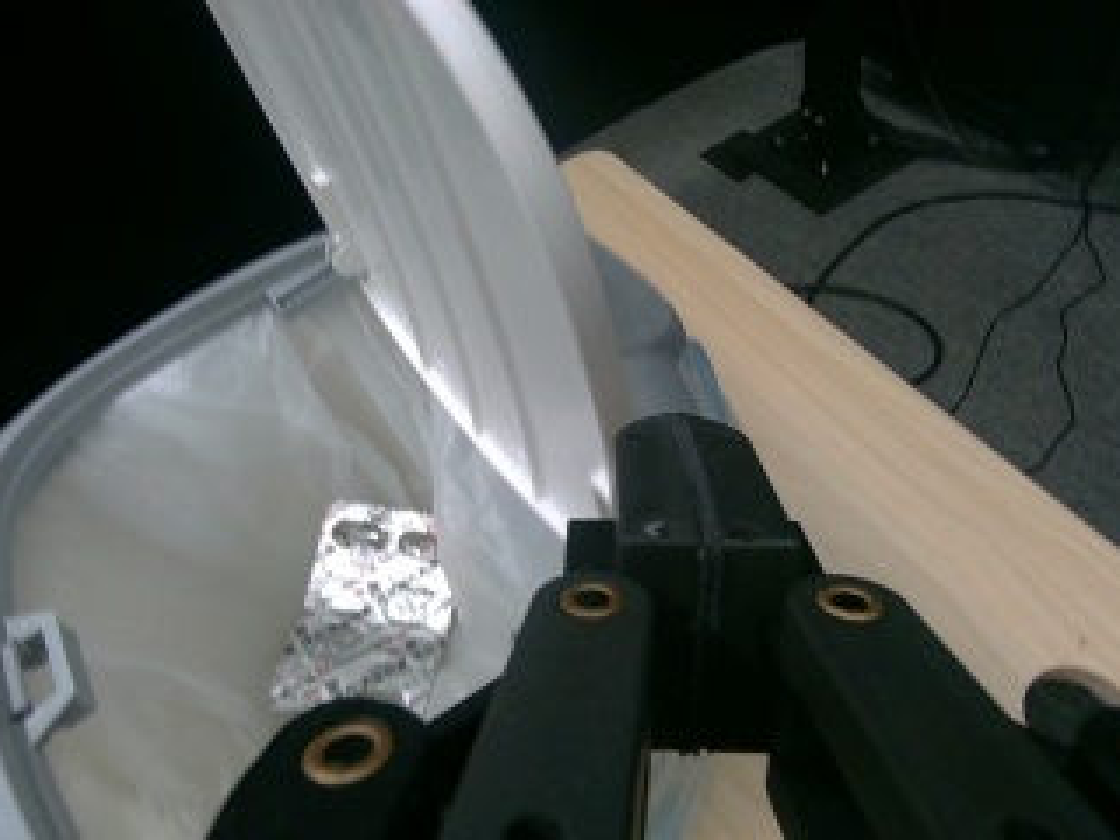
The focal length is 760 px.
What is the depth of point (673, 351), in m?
0.195
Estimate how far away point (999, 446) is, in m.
1.140
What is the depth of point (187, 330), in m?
0.241
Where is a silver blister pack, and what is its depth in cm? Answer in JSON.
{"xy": [372, 607], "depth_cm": 29.3}
